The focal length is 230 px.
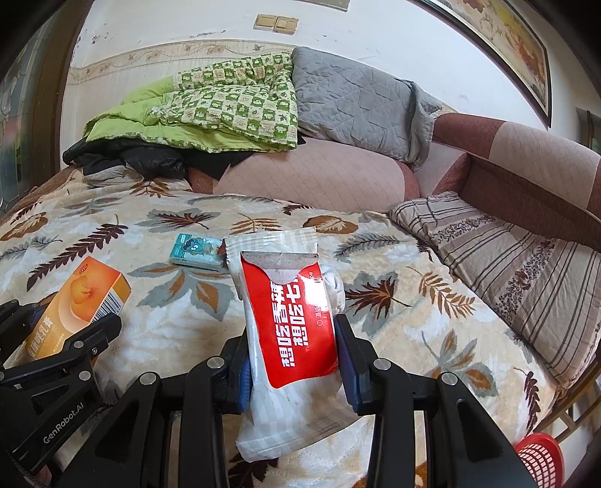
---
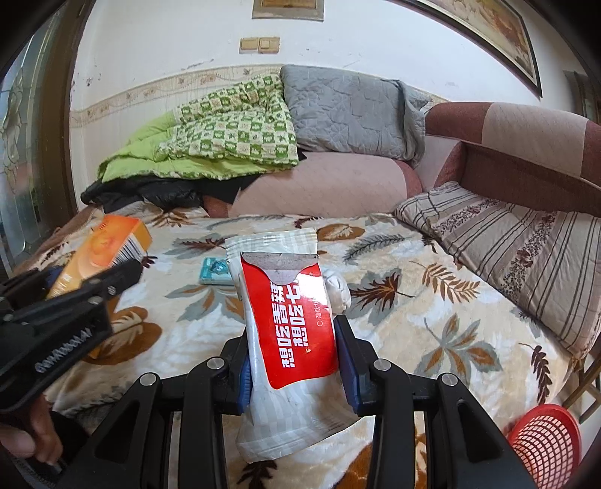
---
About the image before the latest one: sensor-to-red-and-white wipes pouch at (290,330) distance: 9 cm
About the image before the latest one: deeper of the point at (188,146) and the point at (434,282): The point at (188,146)
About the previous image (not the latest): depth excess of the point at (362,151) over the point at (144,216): 34 cm
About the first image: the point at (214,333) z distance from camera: 22 cm
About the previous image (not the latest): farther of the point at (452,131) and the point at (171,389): The point at (452,131)
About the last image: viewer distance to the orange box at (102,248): 12 cm
